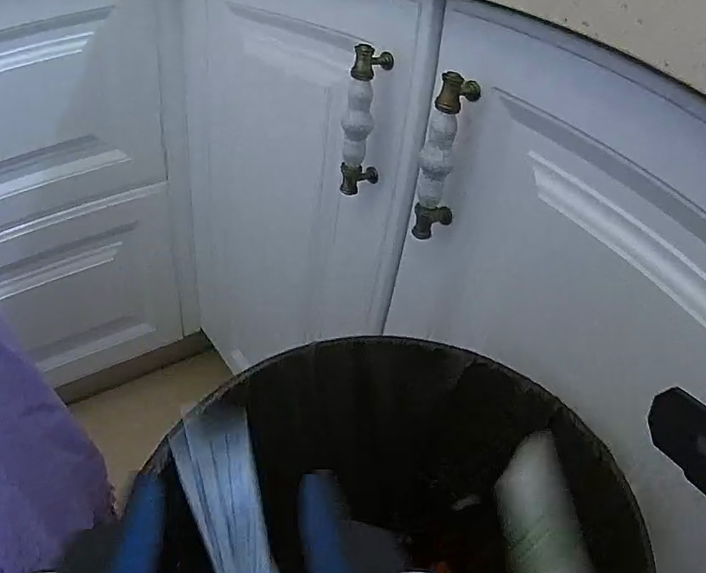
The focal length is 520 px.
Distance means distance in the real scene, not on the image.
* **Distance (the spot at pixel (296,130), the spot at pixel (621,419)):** 14.1 in.
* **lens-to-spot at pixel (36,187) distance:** 22.2 in.
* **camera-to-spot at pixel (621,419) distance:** 11.2 in.
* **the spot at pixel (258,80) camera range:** 19.2 in.
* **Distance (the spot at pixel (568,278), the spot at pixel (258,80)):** 13.8 in.
